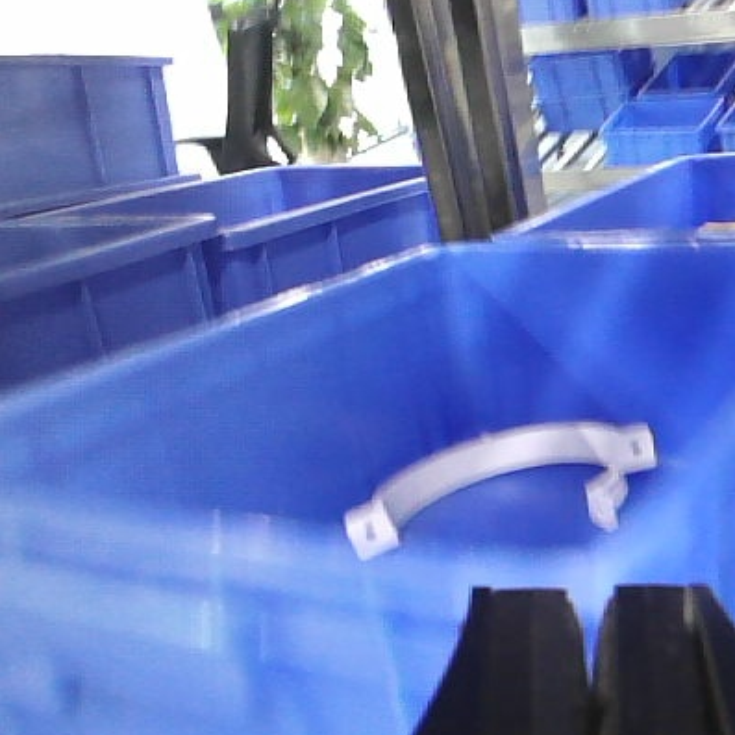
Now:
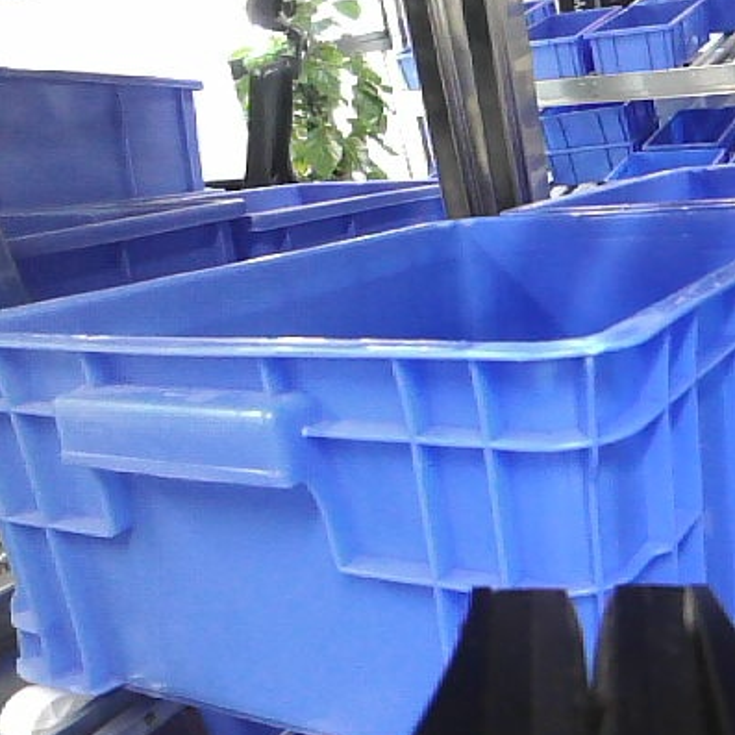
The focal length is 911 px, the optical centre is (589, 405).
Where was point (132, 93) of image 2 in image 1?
[99, 74]
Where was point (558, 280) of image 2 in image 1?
[555, 312]
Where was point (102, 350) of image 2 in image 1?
[34, 540]
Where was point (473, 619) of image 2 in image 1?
on the gripper
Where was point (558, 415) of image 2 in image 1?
hidden
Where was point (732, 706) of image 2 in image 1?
on the gripper
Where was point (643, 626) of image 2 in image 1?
on the gripper
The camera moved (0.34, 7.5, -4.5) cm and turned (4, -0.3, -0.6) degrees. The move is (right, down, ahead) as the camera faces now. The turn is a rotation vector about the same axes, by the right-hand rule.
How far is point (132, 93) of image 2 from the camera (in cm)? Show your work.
In image 1: (99, 74)
Lens distortion: small
With the camera's turn undone = (99, 74) rotated by (-4, 0.3, 0.6) degrees = (119, 140)
Disparity in y = 140 - 93 = 47 px
Pixels from centre = 140 - 405 = -265 px
Depth = (focal length × move down - pixels from centre × move ahead) / disparity = (911 × 7.5 - (-265) × (-4.5)) / 47 = (6832.5 - 1192.5) / 47 = 5640 / 47 = 120.0 cm
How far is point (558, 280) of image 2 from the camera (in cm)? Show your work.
In image 1: (555, 312)
Lens distortion: small
With the camera's turn undone = (555, 312) rotated by (-4, 0.3, 0.6) degrees = (561, 376)
Disparity in y = 376 - 280 = 96 px
Pixels from centre = 376 - 405 = -29 px
Depth = (focal length × move down - pixels from centre × move ahead) / disparity = (911 × 7.5 - (-29) × (-4.5)) / 96 = (6832.5 - 130.5) / 96 = 6702 / 96 = 69.8 cm
